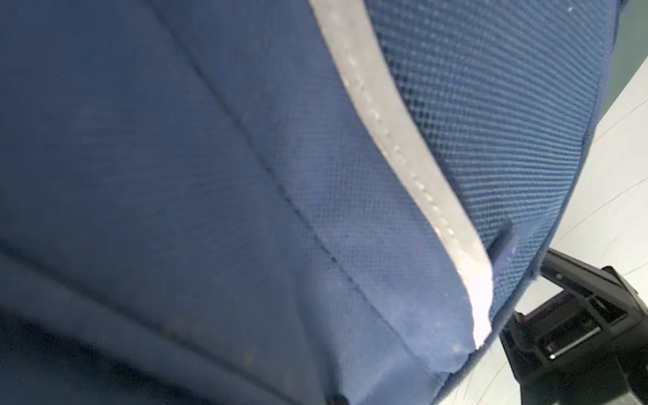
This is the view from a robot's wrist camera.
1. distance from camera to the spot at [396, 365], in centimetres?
Approximately 11.4 centimetres.
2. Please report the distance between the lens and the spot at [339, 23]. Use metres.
Close to 0.054 metres.
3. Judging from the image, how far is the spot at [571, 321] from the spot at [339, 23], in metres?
That's roughly 0.217 metres.
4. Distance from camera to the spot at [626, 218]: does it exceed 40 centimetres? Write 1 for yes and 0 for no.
1
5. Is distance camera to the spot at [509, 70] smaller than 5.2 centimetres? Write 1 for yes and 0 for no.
0
